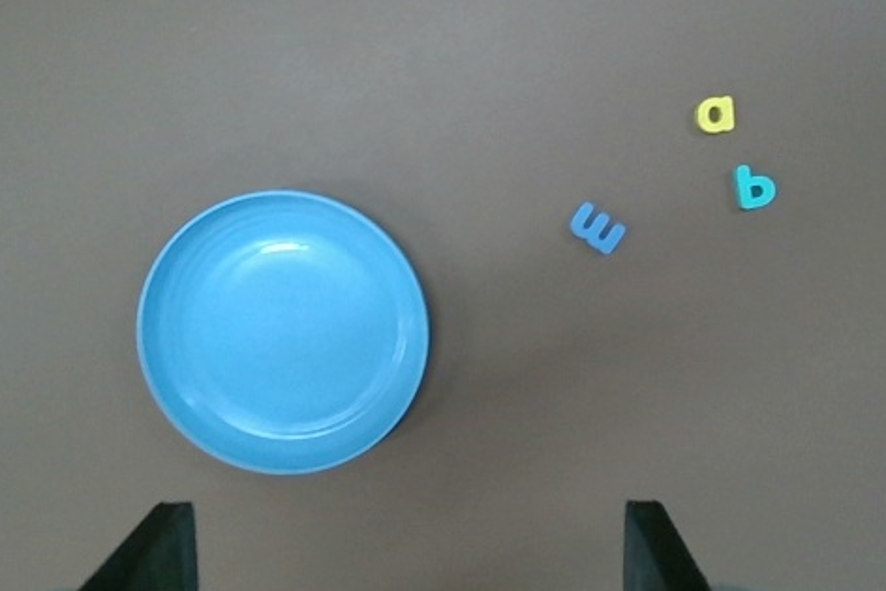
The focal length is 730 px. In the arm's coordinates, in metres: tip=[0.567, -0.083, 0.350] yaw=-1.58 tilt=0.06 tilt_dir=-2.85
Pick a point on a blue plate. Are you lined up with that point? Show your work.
Blue plate: at (284, 314)
Spot straight below the gripper: (435, 260)
Error right in the picture ≈ -0.107 m
Error up in the picture ≈ -0.035 m
Picture right, in the arm's axes = (cos(yaw), sin(yaw)) = (cos(-1.58), sin(-1.58)) = (-0.009, -1.000)
Picture up, in the arm's axes = (-sin(yaw), cos(yaw)) = (1.000, -0.009)
Move = error right · picture right + error up · picture up = -0.107 · (-0.009, -1.000) + (-0.035) · (1.000, -0.009) = (-0.034, 0.107) m
Goal = tip + move = (0.567, -0.083) + (-0.034, 0.107) = (0.533, 0.024) m
Length of the move = √((-0.034)² + 0.107²) = 0.112 m
Lined up (within 0.02 m)? 0.112 ≥ 0.02, so no
